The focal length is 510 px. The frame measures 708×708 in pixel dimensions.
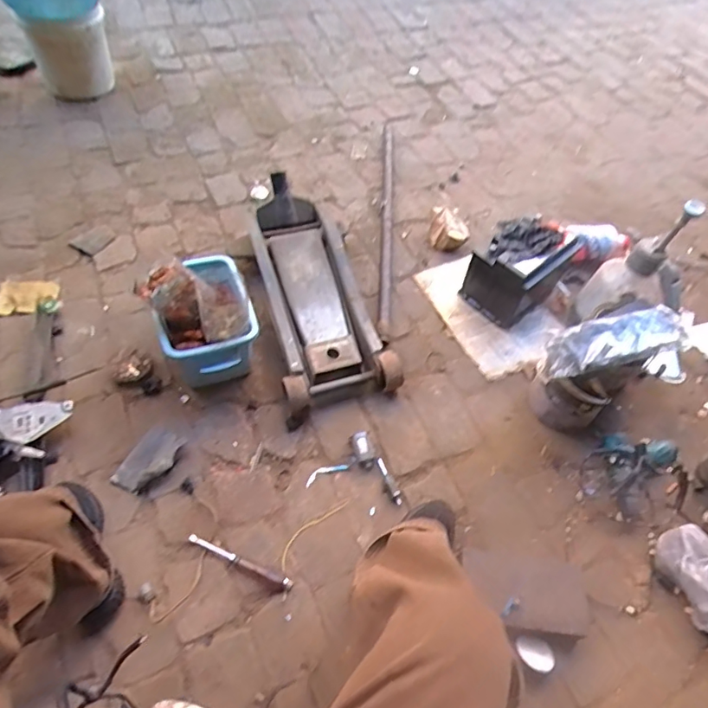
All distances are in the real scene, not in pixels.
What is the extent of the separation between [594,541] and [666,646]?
0.652 feet

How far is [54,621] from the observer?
2.329 feet

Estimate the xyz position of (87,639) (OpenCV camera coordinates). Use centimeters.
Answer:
(-44.0, 47.2, 83.8)

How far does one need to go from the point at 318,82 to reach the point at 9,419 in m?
1.615

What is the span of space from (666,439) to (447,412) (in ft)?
1.625

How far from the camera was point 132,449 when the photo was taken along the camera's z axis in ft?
3.299

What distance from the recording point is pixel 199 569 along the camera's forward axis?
3.017 feet

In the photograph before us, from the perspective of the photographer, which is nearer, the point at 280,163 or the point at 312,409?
the point at 312,409

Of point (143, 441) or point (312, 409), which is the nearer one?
point (143, 441)

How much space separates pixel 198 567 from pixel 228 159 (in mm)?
1212

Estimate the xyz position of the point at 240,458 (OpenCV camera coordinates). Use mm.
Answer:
(-236, 216, 1050)

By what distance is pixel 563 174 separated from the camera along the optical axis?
1.658 metres

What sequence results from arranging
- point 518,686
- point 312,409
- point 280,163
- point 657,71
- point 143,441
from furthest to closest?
1. point 657,71
2. point 280,163
3. point 312,409
4. point 143,441
5. point 518,686

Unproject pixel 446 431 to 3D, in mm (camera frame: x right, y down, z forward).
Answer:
(205, 172, 1128)

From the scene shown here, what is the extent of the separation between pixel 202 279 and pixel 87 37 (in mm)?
1184

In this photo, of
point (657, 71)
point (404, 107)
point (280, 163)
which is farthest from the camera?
point (657, 71)

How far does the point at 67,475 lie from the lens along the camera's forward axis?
3.210 feet

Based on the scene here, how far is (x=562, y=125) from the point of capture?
5.873 feet

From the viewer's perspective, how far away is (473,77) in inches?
79.34

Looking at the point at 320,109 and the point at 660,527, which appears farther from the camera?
the point at 320,109

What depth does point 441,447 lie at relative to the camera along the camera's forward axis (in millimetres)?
1107

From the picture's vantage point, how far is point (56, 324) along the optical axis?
1.107m

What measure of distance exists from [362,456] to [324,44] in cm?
192.3
